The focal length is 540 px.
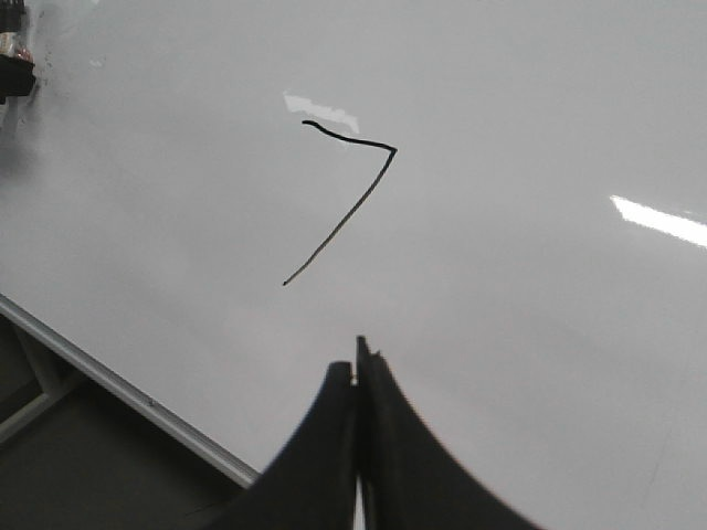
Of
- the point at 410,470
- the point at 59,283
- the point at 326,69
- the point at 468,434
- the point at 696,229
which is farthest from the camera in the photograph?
the point at 59,283

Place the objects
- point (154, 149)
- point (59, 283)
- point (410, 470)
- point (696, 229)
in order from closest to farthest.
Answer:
point (410, 470), point (696, 229), point (154, 149), point (59, 283)

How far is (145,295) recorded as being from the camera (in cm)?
48.2

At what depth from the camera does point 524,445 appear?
0.340 m

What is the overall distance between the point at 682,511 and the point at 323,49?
1.221 ft

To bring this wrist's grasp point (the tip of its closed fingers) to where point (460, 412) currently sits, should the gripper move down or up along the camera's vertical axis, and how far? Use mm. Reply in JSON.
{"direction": "down", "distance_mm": 73}

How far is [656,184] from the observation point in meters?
0.313

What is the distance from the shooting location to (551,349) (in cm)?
33.4

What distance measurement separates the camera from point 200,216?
452mm

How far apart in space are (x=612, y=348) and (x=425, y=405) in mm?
122

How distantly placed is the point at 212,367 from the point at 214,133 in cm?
19.2

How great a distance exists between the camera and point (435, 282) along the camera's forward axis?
0.366 meters

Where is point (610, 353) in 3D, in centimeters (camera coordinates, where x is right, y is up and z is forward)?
(15.2, -6.0, 32.1)

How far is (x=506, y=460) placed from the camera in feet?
1.129

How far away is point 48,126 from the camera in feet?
1.742

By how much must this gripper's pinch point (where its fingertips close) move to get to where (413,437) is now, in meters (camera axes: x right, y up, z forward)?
(0.007, 0.004, -0.035)

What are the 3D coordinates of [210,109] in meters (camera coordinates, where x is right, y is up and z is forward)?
(-0.114, 0.117, 0.448)

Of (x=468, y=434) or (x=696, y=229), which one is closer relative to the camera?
(x=696, y=229)

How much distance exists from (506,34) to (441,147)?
80 millimetres

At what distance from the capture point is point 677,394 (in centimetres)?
30.7

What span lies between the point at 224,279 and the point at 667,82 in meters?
0.333

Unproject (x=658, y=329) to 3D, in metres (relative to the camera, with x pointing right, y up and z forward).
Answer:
(0.175, -0.044, 0.311)

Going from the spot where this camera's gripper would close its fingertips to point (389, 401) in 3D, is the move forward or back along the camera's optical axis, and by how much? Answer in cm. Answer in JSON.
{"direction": "back", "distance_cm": 2.4}

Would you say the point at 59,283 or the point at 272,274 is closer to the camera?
the point at 272,274

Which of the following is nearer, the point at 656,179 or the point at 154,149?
the point at 656,179

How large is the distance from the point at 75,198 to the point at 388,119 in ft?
1.041

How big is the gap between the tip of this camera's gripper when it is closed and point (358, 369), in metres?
0.007
